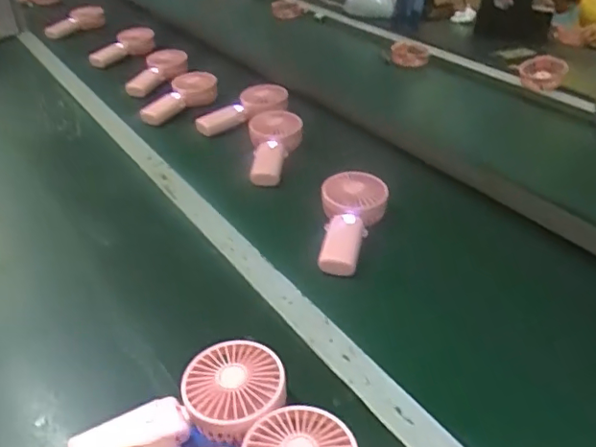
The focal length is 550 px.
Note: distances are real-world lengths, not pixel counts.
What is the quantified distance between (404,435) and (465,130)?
941 millimetres

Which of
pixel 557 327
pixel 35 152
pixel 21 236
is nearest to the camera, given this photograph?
pixel 557 327

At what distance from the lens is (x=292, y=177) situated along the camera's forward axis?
106.7cm

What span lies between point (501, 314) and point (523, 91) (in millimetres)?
680

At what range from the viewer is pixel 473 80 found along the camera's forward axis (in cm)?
121.1

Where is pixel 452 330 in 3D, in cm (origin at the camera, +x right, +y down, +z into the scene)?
(17.2, 11.9, 61.9)

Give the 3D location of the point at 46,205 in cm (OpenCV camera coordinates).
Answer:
(-53.8, -3.8, 116.7)

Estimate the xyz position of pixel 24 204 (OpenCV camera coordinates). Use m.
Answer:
(-0.598, -0.041, 1.191)

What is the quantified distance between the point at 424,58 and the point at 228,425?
1000mm

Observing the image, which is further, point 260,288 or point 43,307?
point 43,307

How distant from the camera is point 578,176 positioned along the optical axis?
1111 millimetres

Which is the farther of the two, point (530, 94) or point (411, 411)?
point (530, 94)

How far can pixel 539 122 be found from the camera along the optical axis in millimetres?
1156

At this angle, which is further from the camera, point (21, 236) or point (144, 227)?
point (21, 236)

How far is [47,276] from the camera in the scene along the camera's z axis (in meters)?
1.32

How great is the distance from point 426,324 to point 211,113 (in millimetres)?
532

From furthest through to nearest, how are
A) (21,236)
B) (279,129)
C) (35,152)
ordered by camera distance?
(21,236) > (35,152) > (279,129)

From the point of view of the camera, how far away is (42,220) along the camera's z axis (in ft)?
3.96

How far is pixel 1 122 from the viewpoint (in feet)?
3.60

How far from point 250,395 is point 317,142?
62.8 centimetres

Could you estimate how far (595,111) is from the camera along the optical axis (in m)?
1.04

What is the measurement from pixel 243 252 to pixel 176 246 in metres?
0.09

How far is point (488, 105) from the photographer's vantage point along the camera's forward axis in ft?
4.00
